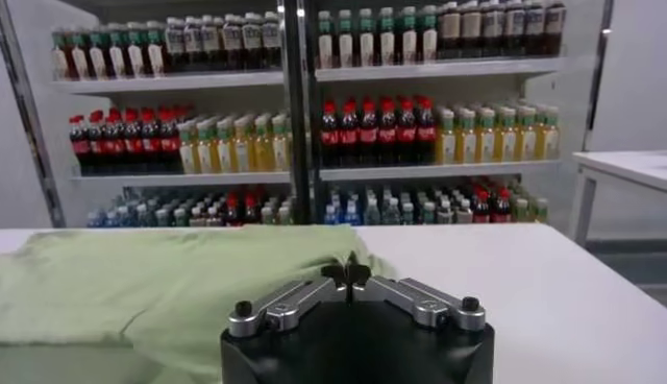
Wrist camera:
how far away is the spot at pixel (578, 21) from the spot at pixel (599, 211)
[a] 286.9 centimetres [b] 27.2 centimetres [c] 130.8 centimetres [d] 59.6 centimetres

c

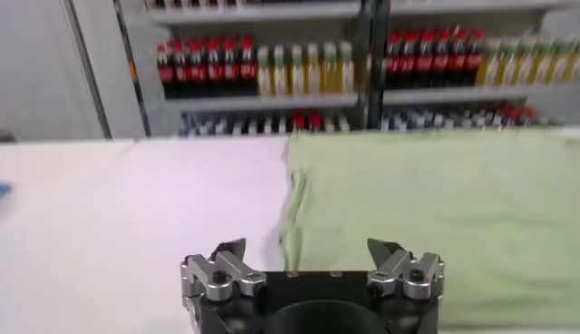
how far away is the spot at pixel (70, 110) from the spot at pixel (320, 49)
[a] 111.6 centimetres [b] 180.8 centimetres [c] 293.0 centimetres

b

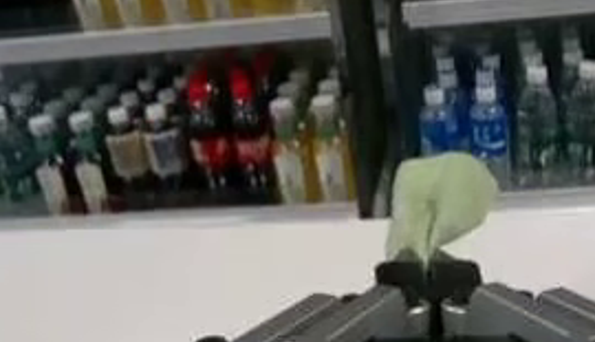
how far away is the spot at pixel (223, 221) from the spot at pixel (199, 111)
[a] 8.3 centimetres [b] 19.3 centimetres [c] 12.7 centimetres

b

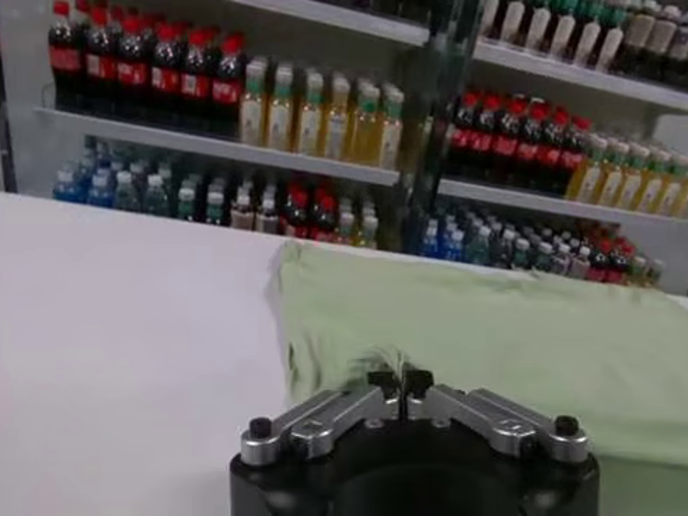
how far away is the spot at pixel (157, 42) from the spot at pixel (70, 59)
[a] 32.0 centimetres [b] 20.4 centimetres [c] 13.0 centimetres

b

